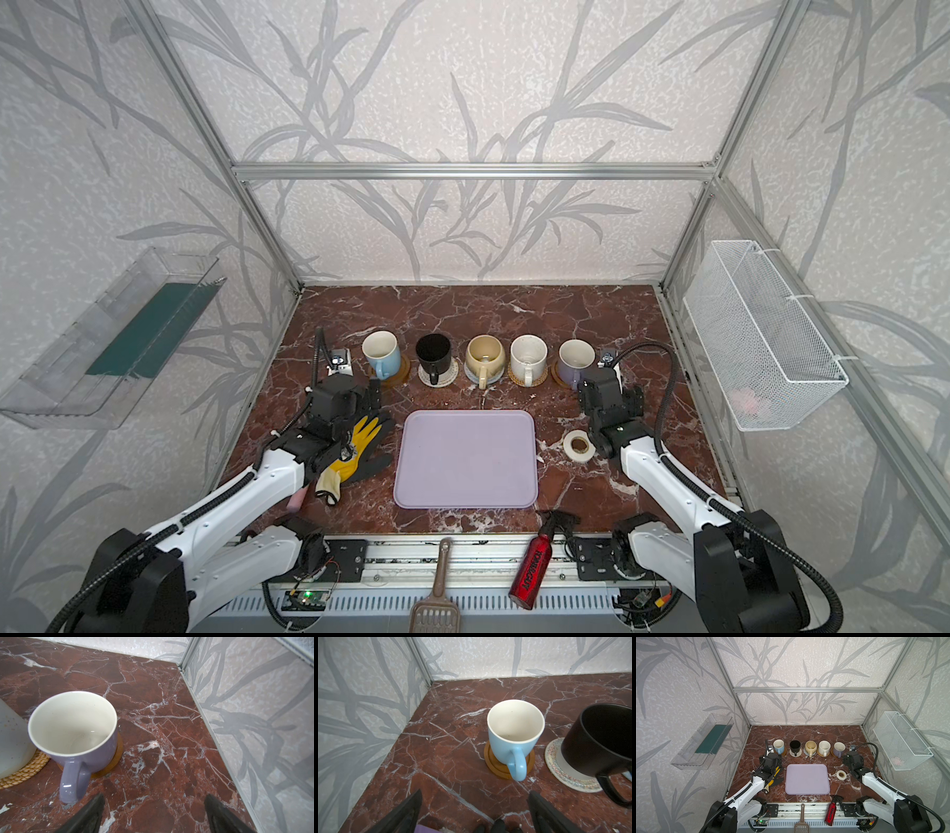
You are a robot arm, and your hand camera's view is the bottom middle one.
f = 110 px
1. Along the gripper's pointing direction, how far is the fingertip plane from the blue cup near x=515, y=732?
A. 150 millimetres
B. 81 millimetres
A
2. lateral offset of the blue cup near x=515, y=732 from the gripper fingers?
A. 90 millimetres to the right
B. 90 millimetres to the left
A
